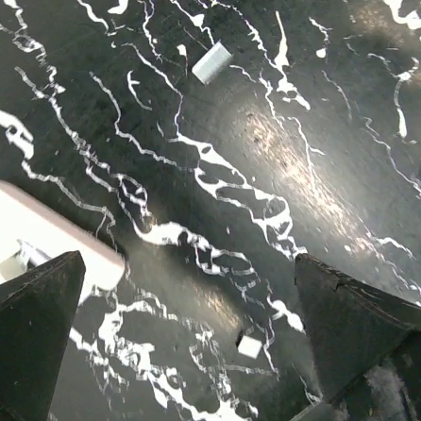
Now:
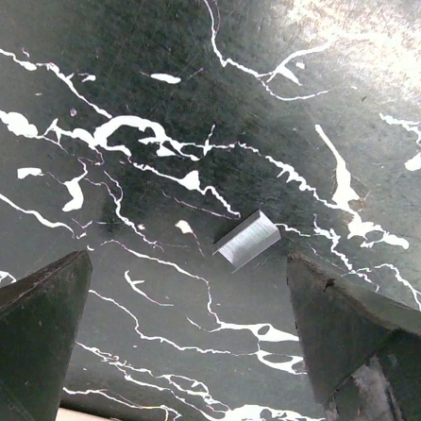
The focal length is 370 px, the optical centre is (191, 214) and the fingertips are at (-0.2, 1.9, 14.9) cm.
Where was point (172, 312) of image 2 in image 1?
[147, 116]
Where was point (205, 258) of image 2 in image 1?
[187, 77]
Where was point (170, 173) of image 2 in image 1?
[187, 10]
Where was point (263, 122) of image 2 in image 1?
out of view
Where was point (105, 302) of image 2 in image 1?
[103, 93]
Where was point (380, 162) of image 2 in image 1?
[304, 46]
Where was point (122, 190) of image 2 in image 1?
[153, 11]
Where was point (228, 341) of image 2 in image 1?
[179, 153]
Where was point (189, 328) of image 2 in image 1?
[154, 134]
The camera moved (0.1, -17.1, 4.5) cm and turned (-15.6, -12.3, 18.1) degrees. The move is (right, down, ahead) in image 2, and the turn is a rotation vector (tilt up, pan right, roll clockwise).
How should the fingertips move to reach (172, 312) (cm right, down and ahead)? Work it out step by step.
Same point in image 1: (147, 116)
Lens distortion: small
With the camera's turn undone = (147, 116) rotated by (15.6, 12.3, -18.1) degrees = (177, 9)
Disparity in y = 9 - 312 = -303 px
Pixels from centre = 9 - 214 = -205 px
Depth = (focal length × move down - pixels from centre × move ahead) / disparity = (370 × (-17.1) - (-205) × 4.5) / (-303) = (-6327 - (-922.5)) / (-303) = -5404.5 / (-303) = 17.8 cm
Right of the camera = (x - centre x) × depth / focal length = (172 - 191) × 17.8 / 370 = -0.9 cm
Down from the camera = (y - centre y) × depth / focal length = (312 - 214) × 17.8 / 370 = 4.7 cm
Offset = (right, down, depth) - fingertips = (-0.9, 4.7, 17.8) - (-0.2, 1.9, 14.9) = (-0.7, 2.8, 2.9) cm
If I closed now, would that point be between the fingertips? no
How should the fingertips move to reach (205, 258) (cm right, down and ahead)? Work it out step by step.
Same point in image 1: (187, 77)
Lens distortion: small
With the camera's turn undone = (187, 77) rotated by (15.6, 12.3, -18.1) degrees = (204, -58)
Disparity in y = -58 - 258 = -316 px
Pixels from centre = -58 - 214 = -272 px
Depth = (focal length × move down - pixels from centre × move ahead) / disparity = (370 × (-17.1) - (-272) × 4.5) / (-316) = (-6327 - (-1224)) / (-316) = -5103 / (-316) = 16.1 cm
Right of the camera = (x - centre x) × depth / focal length = (205 - 191) × 16.1 / 370 = 0.6 cm
Down from the camera = (y - centre y) × depth / focal length = (258 - 214) × 16.1 / 370 = 1.9 cm
Offset = (right, down, depth) - fingertips = (0.6, 1.9, 16.1) - (-0.2, 1.9, 14.9) = (0.8, 0.0, 1.2) cm
If I closed now, would that point be between the fingertips? maybe
